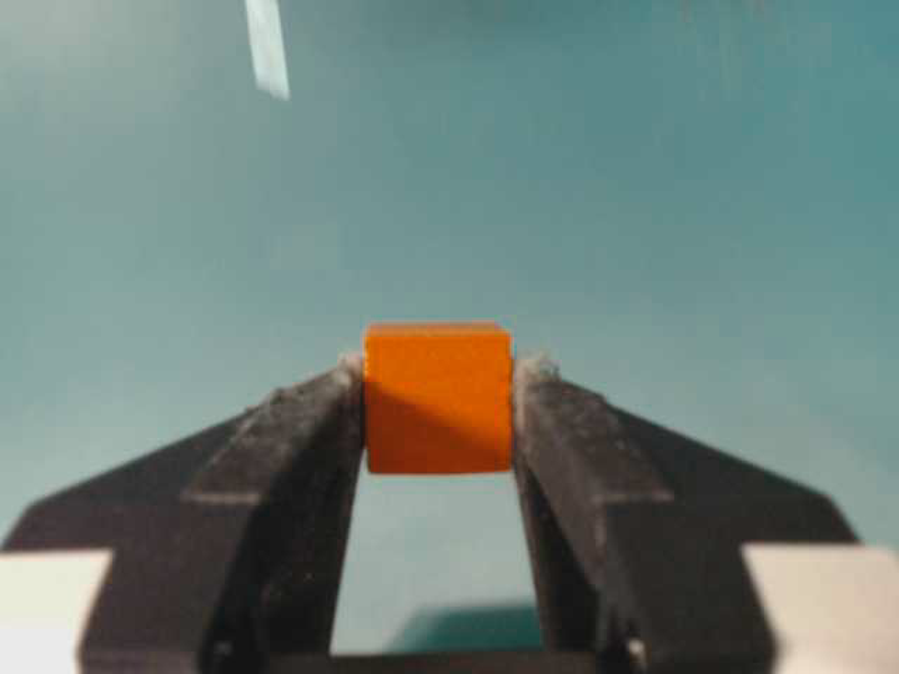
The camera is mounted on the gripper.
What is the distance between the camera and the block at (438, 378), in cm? 14.0cm.
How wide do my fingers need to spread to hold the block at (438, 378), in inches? 0.9in.
